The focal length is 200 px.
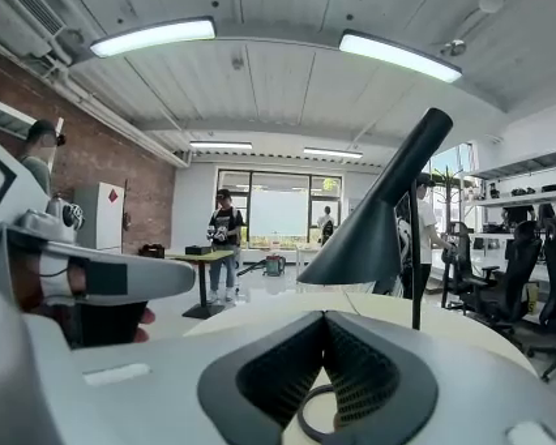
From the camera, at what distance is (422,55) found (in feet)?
2.79

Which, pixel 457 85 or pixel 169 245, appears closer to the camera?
pixel 457 85

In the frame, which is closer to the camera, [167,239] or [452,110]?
[452,110]

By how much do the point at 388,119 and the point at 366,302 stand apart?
2543mm

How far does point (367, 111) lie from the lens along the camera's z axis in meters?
2.11

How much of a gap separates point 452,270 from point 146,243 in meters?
4.70

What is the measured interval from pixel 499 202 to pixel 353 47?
2038 mm

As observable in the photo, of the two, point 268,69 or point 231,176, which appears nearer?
point 268,69

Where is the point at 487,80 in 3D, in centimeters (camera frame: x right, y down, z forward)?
(190.5, -140.4, 93.8)

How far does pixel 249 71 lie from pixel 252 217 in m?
2.74

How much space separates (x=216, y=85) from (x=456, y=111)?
113.58 inches

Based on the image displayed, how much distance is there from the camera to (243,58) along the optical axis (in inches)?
60.60

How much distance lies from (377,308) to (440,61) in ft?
5.48

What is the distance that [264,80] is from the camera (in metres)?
1.84

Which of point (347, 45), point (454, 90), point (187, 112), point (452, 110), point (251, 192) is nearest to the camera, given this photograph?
point (347, 45)

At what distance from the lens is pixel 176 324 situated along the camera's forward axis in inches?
66.97

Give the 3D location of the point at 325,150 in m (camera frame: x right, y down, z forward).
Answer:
(0.723, -1.143, 2.936)

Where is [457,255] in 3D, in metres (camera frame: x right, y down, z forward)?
(1.573, 0.314, 1.290)

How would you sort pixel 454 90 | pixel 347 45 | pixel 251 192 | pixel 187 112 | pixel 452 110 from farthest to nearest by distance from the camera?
1. pixel 251 192
2. pixel 187 112
3. pixel 452 110
4. pixel 454 90
5. pixel 347 45

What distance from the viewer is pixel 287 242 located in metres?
4.02

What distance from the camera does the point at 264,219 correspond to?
4.05 m

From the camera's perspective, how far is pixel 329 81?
67.73 inches

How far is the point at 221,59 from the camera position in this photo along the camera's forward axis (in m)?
1.56
